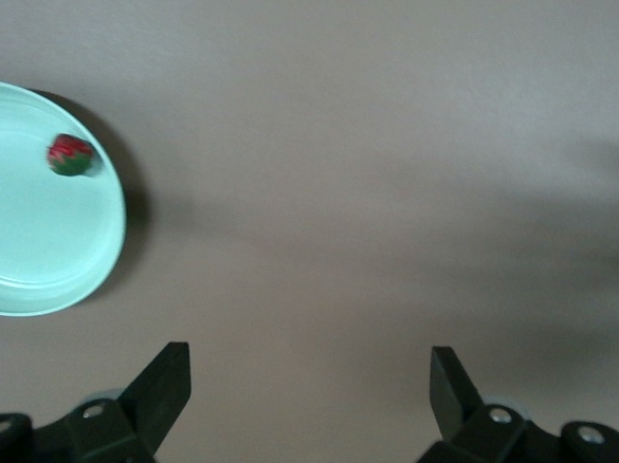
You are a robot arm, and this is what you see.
Query: The gripper should back off from the strawberry near (71, 153); which way should it move sideways? Format: JSON
Result: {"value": "right"}
Query: In this gripper-camera shot, is the pale mint-green plate near (59, 224) positioned more than 70 cm from the fingertips, measured point to point? Format: JSON
Result: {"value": false}
Query: vertically in the picture, does the pale mint-green plate near (59, 224) go down or up to reach the strawberry near (71, 153)? Format: JSON
Result: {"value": "up"}
